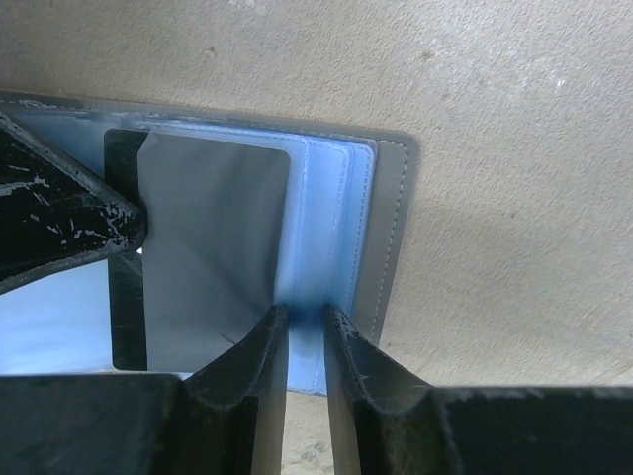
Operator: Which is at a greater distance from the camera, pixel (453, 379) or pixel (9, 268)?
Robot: pixel (453, 379)
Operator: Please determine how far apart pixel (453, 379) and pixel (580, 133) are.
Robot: 9.7cm
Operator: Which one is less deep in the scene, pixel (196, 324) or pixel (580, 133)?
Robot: pixel (580, 133)
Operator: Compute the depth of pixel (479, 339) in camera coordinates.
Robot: 15.6cm
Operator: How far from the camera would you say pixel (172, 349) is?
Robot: 15.7cm
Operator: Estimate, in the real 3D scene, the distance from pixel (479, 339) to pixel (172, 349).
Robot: 11.2cm
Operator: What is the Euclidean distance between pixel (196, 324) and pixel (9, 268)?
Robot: 6.4cm
